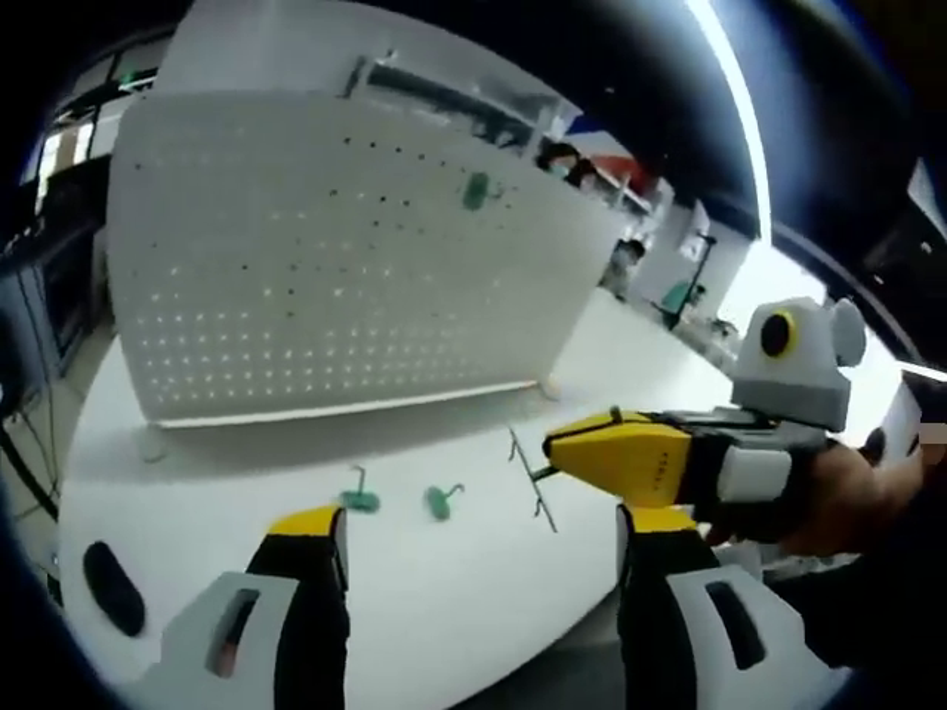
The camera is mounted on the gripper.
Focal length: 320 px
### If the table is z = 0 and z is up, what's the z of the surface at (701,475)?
271 mm.

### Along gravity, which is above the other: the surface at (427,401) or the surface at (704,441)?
The surface at (704,441).

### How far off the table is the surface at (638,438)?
271 mm.

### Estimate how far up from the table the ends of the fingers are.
217 mm.

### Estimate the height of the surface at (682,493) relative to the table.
263 mm.

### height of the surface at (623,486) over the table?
256 mm.

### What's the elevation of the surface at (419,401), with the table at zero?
0 mm.

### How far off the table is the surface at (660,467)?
267 mm.

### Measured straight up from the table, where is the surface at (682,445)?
276 mm.

